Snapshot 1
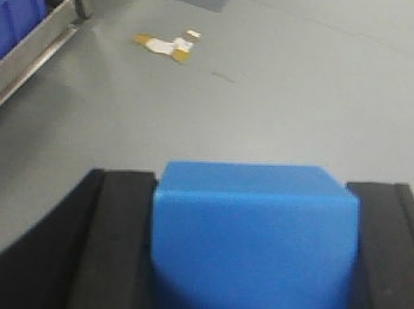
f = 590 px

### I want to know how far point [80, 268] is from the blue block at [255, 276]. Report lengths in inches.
1.1 in

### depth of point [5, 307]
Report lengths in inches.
2.9 in

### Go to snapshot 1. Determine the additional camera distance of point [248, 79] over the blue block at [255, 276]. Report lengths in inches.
42.5 in

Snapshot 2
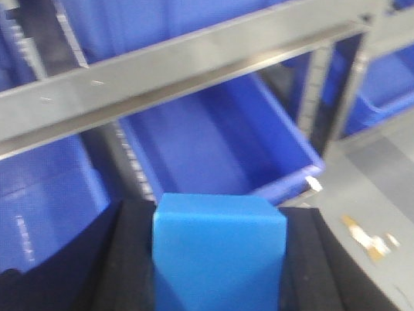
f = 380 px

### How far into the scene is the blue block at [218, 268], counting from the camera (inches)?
3.7 in

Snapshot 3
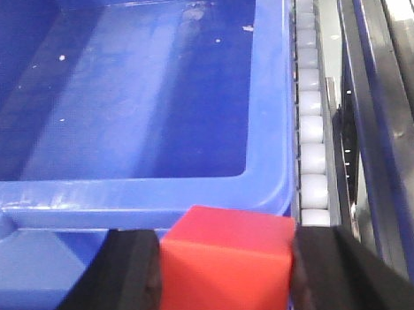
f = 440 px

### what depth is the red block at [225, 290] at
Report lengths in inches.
4.2 in

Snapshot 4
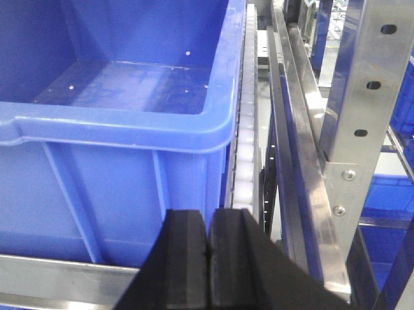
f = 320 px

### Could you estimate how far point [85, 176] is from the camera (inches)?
8.5 in

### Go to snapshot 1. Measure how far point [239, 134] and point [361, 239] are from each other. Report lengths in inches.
40.1 in

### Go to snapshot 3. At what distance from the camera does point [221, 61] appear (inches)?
19.9 in

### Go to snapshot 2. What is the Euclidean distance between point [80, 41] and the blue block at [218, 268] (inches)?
18.9 in

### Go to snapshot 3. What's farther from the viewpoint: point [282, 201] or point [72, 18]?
Point [72, 18]

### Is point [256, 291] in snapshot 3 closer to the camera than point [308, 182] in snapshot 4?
Yes

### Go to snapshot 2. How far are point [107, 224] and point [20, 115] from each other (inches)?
17.4 in

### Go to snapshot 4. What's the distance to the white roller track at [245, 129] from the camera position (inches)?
13.8 in

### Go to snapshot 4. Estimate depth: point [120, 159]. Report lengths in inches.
7.8 in

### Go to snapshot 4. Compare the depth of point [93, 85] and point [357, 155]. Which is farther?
Point [93, 85]

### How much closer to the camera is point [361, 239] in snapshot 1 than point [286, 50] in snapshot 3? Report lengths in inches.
5.2 in

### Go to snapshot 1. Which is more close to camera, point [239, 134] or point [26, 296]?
Point [26, 296]

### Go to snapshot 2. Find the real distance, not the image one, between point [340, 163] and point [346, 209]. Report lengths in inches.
6.1 in

